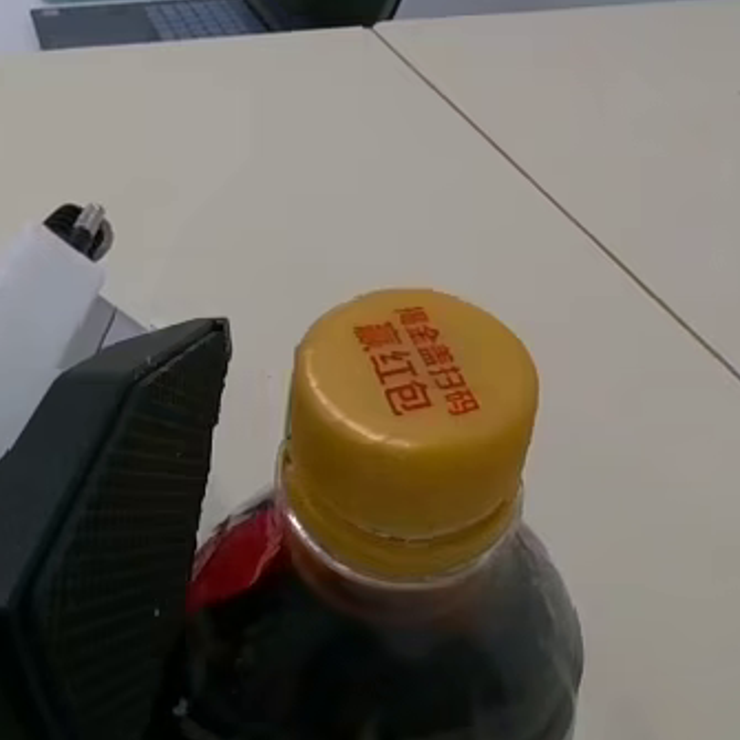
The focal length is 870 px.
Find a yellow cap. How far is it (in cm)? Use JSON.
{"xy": [411, 385], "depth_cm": 8.2}
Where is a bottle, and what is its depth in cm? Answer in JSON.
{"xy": [381, 643], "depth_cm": 9.0}
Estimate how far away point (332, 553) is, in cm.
8.6
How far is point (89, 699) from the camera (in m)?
0.064
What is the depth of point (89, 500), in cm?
6.5
